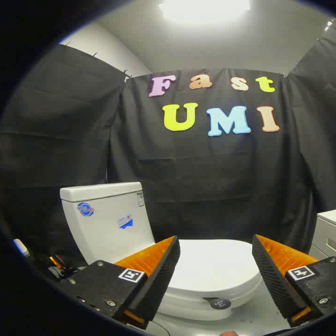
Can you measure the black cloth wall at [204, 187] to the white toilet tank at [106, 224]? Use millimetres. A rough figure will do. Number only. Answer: 859
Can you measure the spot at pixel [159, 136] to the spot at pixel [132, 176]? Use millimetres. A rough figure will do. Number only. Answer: 453
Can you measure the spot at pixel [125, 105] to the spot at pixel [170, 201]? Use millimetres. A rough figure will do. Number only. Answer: 1186
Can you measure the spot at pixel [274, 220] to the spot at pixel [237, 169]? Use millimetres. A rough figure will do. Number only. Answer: 585
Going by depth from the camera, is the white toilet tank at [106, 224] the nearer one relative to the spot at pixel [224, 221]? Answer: Yes
